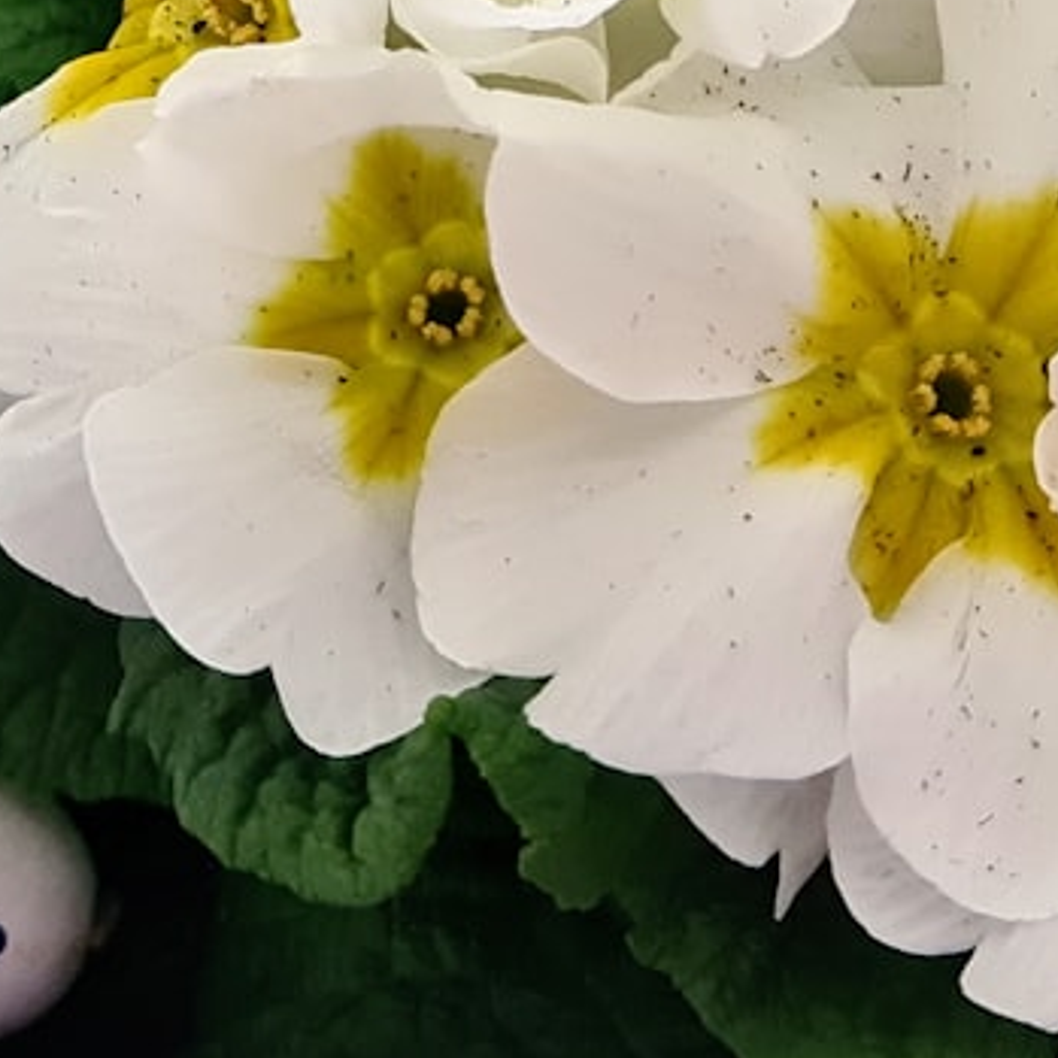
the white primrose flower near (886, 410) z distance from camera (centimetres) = 23.0
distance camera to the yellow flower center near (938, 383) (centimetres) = 23.1
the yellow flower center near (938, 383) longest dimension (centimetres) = 2.2
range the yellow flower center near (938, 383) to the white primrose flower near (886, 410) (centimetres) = 0.3
